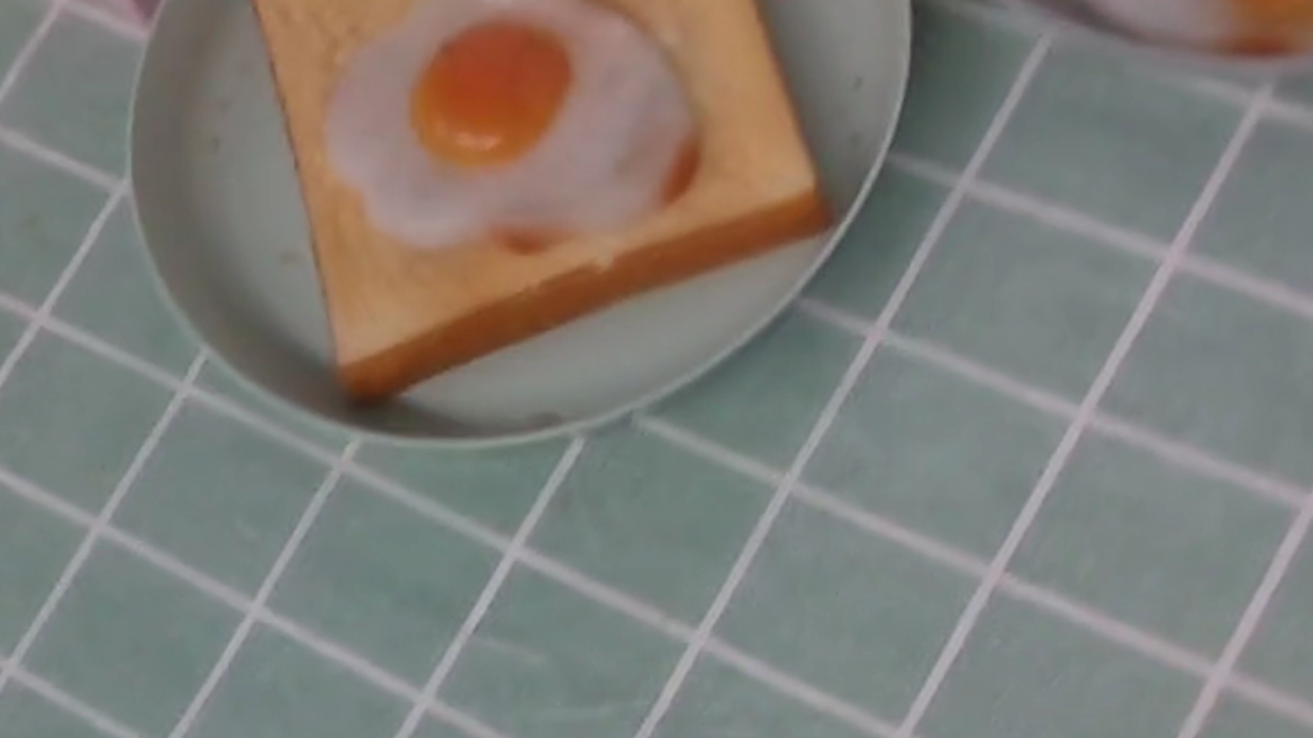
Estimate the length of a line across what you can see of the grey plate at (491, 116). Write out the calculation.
Physical size ≈ 18.8 cm
Endpoints: (132, 116), (895, 116)
Apparent size = 895 − 132 = 763 px
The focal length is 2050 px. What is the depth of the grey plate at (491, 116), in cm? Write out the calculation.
Distance = focal length × physical size ÷ apparent size = 2050 × 18.8 ÷ 763 = 50.5 cm
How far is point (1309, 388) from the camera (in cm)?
42.0
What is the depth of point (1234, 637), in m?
0.408
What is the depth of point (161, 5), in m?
0.514
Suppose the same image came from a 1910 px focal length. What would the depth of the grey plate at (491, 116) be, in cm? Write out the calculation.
Distance = focal length × physical size ÷ apparent size = 1910 × 18.8 ÷ 763 = 47.1 cm
